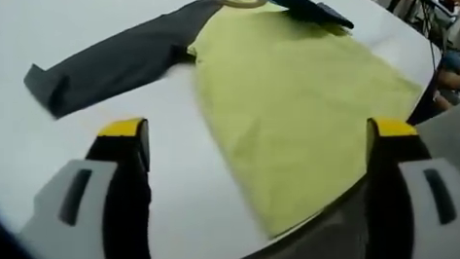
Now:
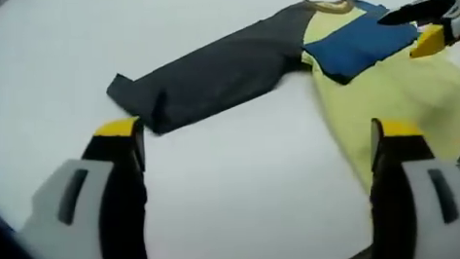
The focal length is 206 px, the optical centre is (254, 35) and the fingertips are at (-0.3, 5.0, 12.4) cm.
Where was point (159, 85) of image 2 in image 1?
[63, 74]
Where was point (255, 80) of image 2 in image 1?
[140, 70]
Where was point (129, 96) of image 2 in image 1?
[39, 85]
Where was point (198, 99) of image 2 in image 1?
[90, 87]
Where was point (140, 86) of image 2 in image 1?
[48, 75]
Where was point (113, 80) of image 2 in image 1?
[29, 70]
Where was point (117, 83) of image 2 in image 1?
[31, 72]
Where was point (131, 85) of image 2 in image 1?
[42, 74]
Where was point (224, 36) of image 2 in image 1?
[127, 29]
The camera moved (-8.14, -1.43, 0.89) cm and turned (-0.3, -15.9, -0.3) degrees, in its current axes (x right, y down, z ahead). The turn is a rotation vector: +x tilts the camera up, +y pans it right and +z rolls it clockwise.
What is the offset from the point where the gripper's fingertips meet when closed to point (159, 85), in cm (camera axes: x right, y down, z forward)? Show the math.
Match in image 1: (63, 74)
Lens distortion: too large to triangulate
Depth ≈ 24.9 cm
Right of the camera ≈ -12.7 cm
Down from the camera ≈ 6.7 cm
From the fingertips = (right, down, depth) - fingertips = (-12.7, 6.7, 24.9) - (-0.3, 5.0, 12.4) = (-12.4, 1.7, 12.5) cm
If I closed now, would that point be between the fingertips? no
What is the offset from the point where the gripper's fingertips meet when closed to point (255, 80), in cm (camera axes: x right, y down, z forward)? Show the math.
Match in image 1: (140, 70)
Lens distortion: too large to triangulate
Depth ≈ 26.8 cm
Right of the camera = (x - centre x) × depth / focal length = (255 - 254) × 26.8 / 206 = 0.1 cm
Down from the camera = (y - centre y) × depth / focal length = (80 - 35) × 26.8 / 206 = 5.9 cm
From the fingertips = (right, down, depth) - fingertips = (0.1, 5.9, 26.8) - (-0.3, 5.0, 12.4) = (0.4, 0.9, 14.4) cm
If I closed now, would that point be between the fingertips? no
